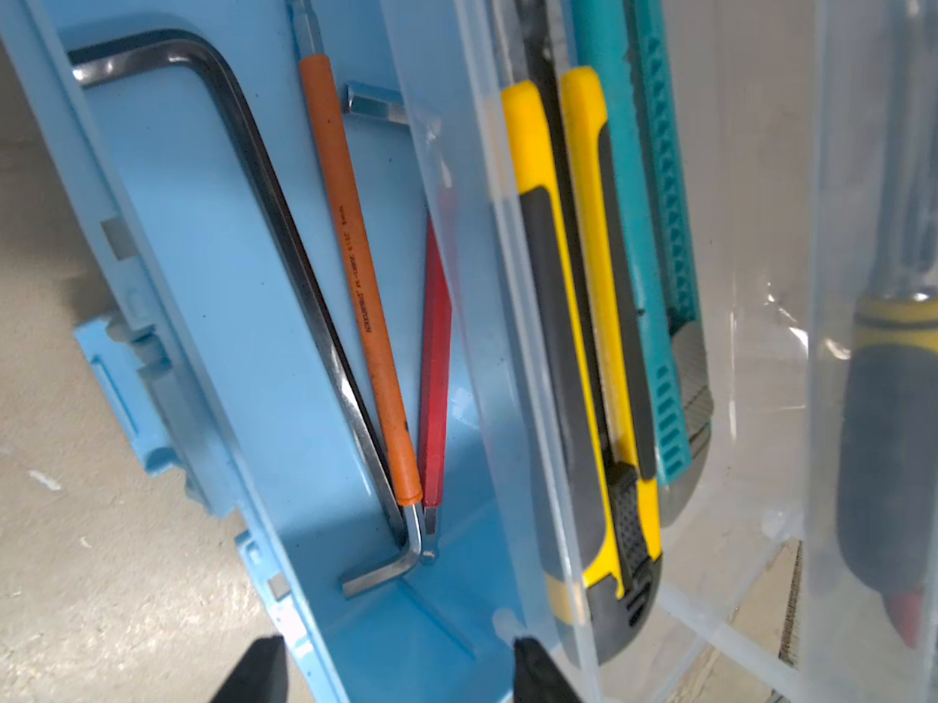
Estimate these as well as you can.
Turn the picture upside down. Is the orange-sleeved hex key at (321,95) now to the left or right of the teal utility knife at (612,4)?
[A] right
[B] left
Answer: [A]
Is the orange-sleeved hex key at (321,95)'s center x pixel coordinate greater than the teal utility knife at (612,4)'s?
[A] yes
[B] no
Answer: [B]
